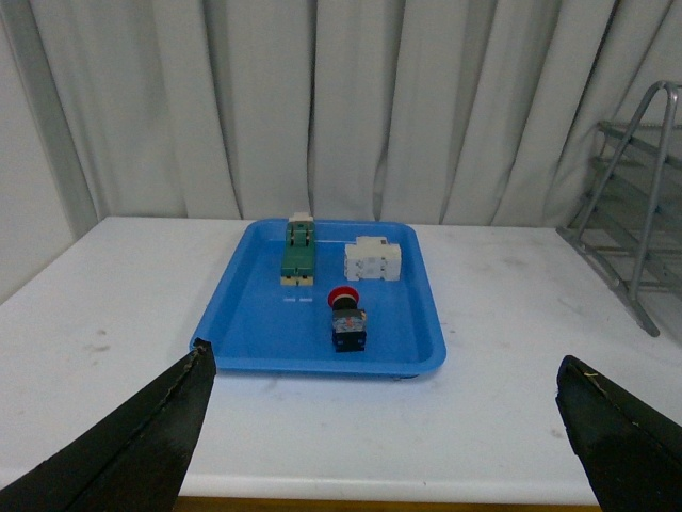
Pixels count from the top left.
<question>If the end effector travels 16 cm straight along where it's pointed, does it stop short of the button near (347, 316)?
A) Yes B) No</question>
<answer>A) Yes</answer>
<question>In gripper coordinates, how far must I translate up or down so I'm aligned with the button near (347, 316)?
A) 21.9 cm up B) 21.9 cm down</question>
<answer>B) 21.9 cm down</answer>
